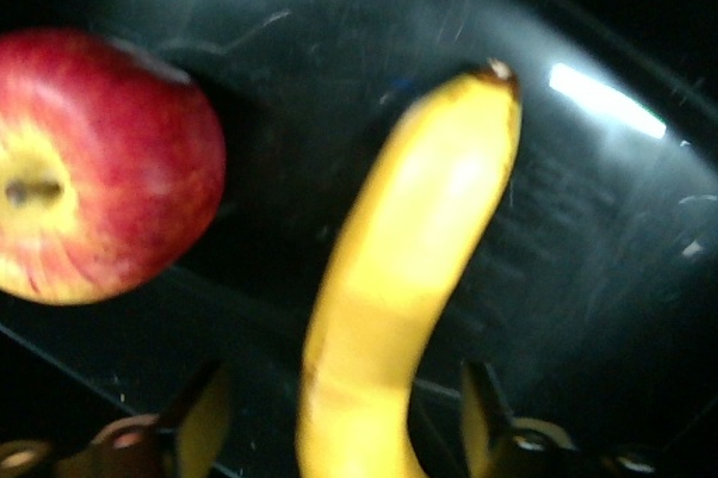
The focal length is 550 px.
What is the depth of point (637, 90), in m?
0.17
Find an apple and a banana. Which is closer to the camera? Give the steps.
Apple: pixel (72, 164), depth ≈ 12.2 cm
Banana: pixel (394, 304), depth ≈ 15.3 cm
Depths: 12.2 < 15.3
Closer to the camera: apple
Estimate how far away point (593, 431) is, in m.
0.20
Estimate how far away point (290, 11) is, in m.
0.18
